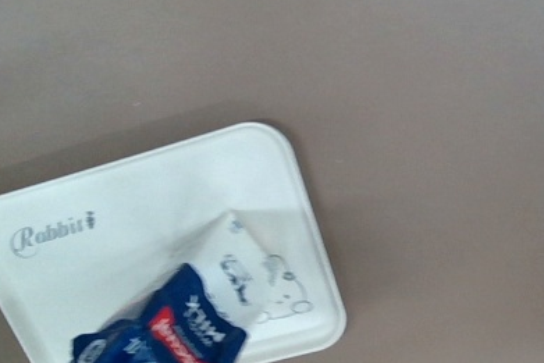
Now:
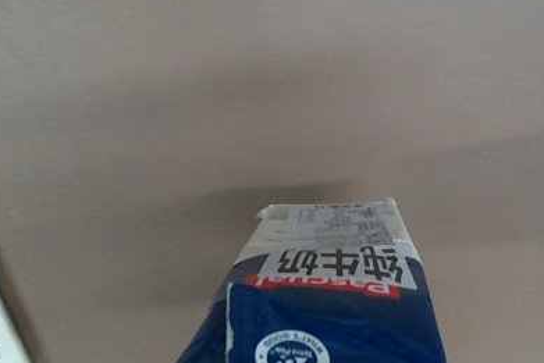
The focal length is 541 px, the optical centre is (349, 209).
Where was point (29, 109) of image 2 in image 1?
[368, 56]
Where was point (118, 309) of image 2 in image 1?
[431, 248]
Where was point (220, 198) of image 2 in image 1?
[539, 125]
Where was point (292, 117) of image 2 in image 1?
out of view
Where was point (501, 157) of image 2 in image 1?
out of view
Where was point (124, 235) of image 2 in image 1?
[444, 172]
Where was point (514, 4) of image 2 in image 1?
out of view
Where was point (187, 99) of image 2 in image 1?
[515, 31]
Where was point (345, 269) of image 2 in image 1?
out of view
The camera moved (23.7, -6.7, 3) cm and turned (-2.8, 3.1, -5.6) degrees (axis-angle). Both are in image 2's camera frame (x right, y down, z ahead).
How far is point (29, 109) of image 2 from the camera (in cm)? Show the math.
In image 1: (368, 56)
Lens distortion: small
Without the rotation = (368, 56) rotated by (2.8, -3.1, 5.6) degrees = (355, 28)
Shift in x = 355 - 29 = 326 px
Pixels from centre = 355 - 349 = 6 px
Depth = (focal length × move right - pixels from centre × move ahead) / shift = (541 × 23.7 - 6 × 3) / 326 = (12821.7 - 18) / 326 = 12803.7 / 326 = 39.3 cm
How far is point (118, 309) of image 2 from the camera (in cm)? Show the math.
In image 1: (431, 248)
Lens distortion: small
Without the rotation = (431, 248) rotated by (2.8, -3.1, 5.6) degrees = (398, 228)
Shift in x = 398 - 118 = 280 px
Pixels from centre = 398 - 349 = 49 px
Depth = (focal length × move right - pixels from centre × move ahead) / shift = (541 × 23.7 - 49 × 3) / 280 = (12821.7 - 147) / 280 = 12674.7 / 280 = 45.3 cm
